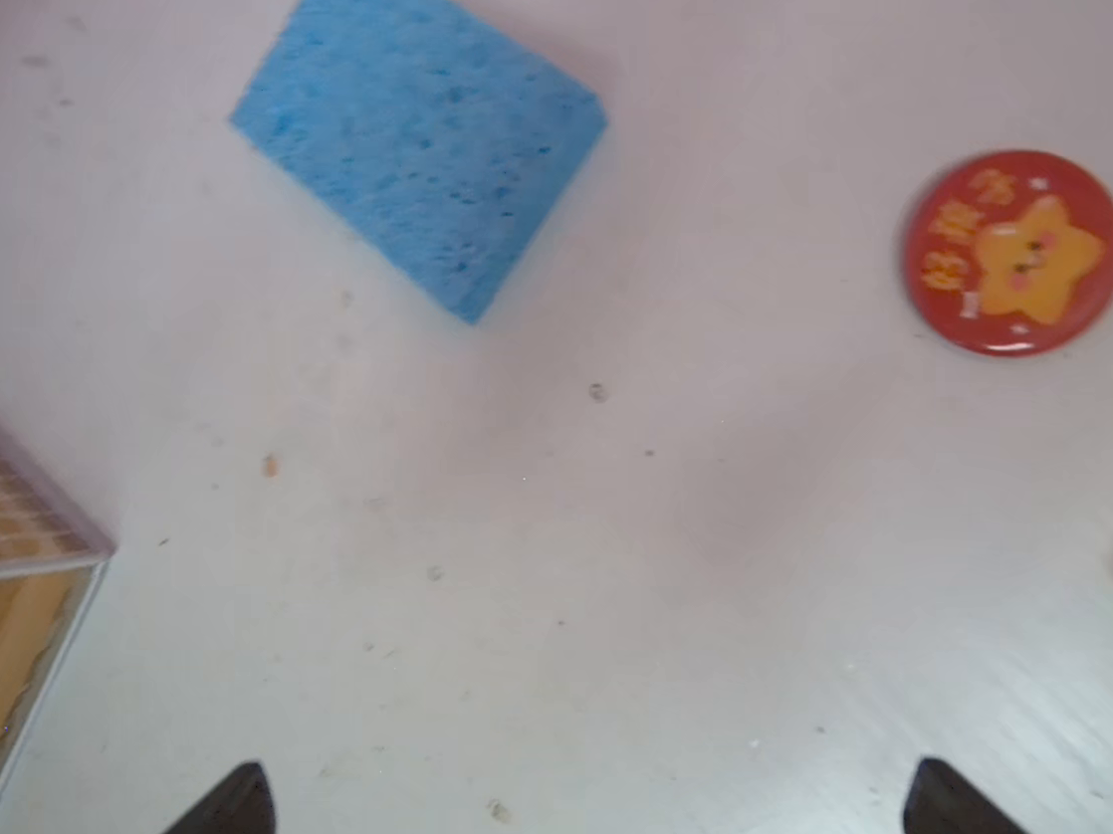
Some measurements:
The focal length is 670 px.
the thin speckled blue sponge width, estimated (centimetres): 7.4
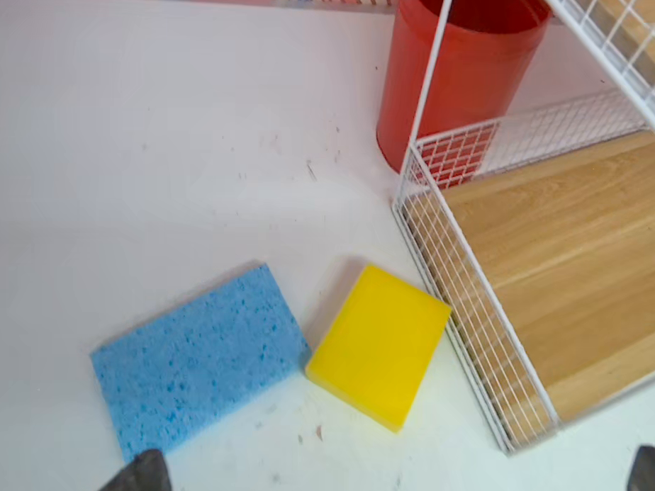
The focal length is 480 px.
the blue sponge at x=178, y=373 width, estimated (centimetres): 7.4
